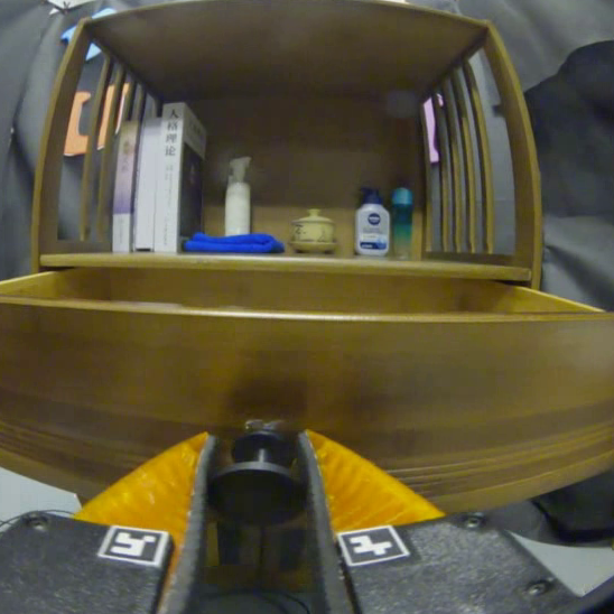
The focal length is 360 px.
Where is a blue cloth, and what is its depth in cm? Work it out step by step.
Pixel: (240, 244)
Edge pixels: (186, 243), (281, 244)
Span in pixels = sqrt((281 - 186)^2 + (244 - 243)^2) = 95 px
Actual span ≈ 14.4 cm
Depth = focal length * actual span / span in pixels = 360 * 14.4 / 95 = 54.6 cm
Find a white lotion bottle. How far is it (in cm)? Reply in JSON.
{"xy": [235, 199], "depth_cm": 62.7}
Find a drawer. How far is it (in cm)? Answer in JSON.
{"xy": [474, 379], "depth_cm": 13.5}
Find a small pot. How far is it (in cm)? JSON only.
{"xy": [310, 228], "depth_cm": 58.7}
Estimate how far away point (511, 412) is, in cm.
13.7
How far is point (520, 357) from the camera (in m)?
0.13
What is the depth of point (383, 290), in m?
0.36
